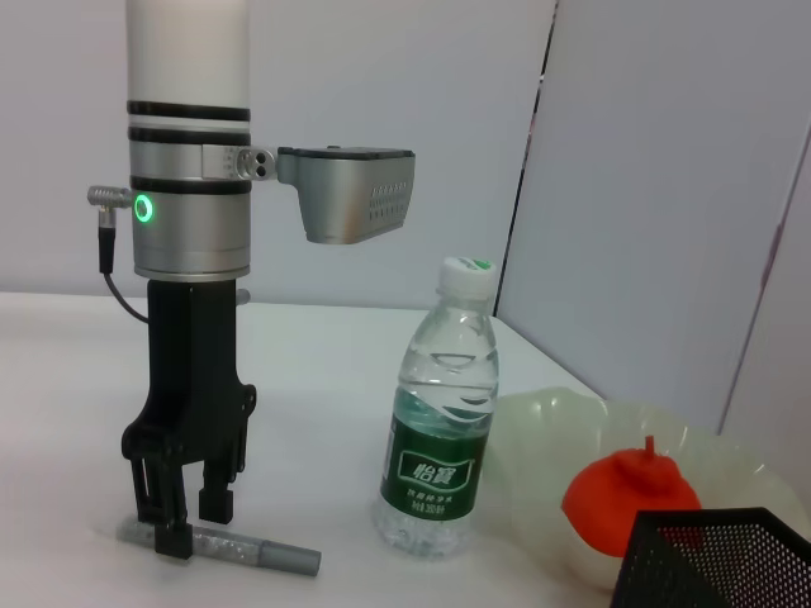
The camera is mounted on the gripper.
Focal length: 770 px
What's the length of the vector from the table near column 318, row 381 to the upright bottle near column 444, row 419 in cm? About 27.2 centimeters.
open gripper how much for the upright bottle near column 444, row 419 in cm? About 5.8 centimeters.
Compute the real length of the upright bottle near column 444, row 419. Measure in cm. About 17.8 centimeters.
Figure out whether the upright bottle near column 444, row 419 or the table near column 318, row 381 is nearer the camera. The upright bottle.
